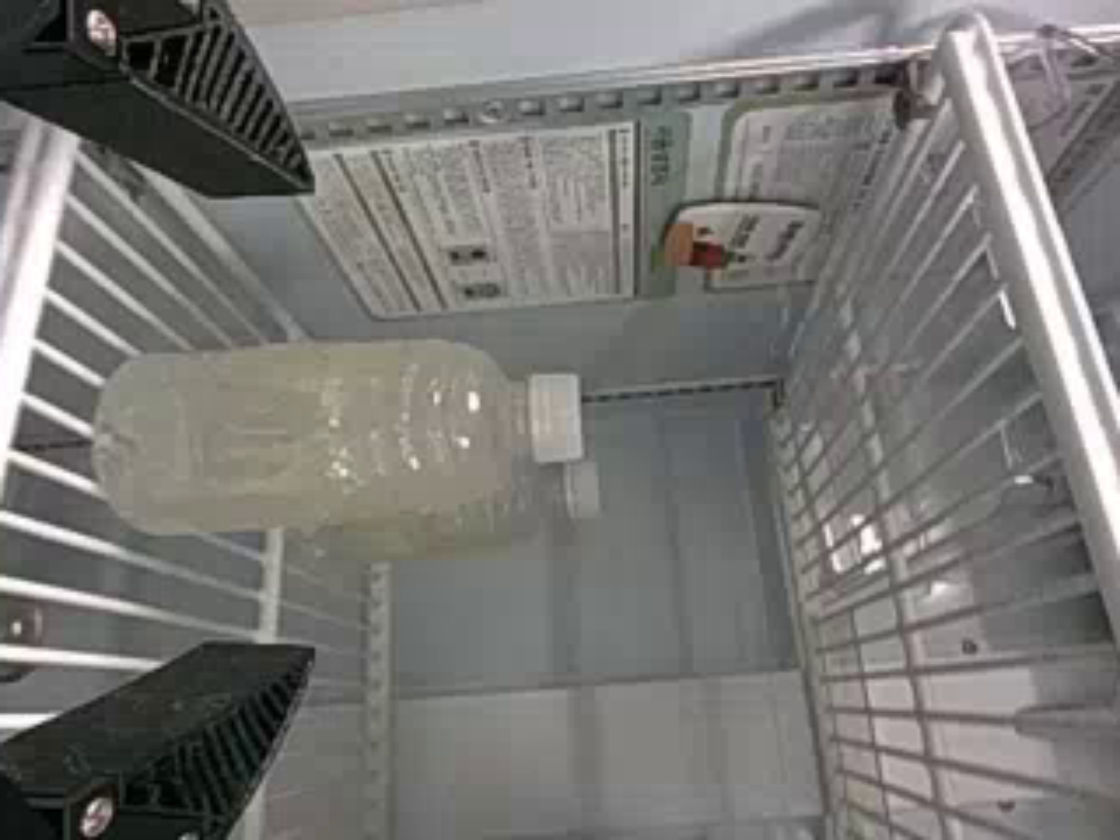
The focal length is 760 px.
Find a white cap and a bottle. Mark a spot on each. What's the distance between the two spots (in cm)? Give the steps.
White cap: at (558, 446), depth ≈ 26.0 cm
Bottle: at (288, 435), depth ≈ 24.0 cm
Difference across the image ≈ 8.4 cm
Depth difference = 26.0 - 24.0 = 2.0 cm
Distance = √(difference across the image² + depth difference²) = √(8.4² + 2.0²) = 8.6 cm
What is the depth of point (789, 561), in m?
0.510
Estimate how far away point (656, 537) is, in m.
0.529
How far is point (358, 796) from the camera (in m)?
0.431
